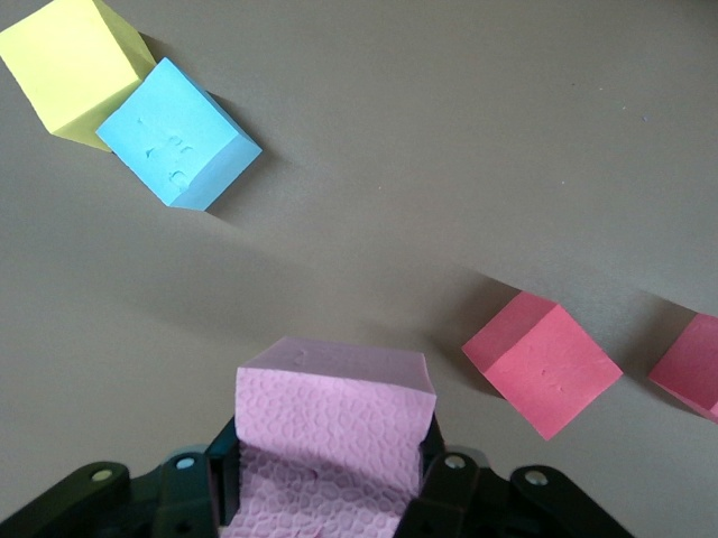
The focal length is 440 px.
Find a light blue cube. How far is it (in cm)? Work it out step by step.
Pixel: (177, 133)
Opposite edges: (139, 179), (216, 102)
Size in the image = √((216 - 139)² + (179 - 102)²) = 109 px
True size ≈ 6.3 cm
Depth = focal length × true size / size in the image = 440 × 6.3 / 109 = 25.4 cm
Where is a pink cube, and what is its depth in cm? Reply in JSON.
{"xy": [333, 433], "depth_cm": 12.0}
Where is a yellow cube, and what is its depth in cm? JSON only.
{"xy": [73, 67], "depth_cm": 24.6}
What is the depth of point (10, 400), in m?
0.330
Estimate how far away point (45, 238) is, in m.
0.317
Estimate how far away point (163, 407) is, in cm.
32.9
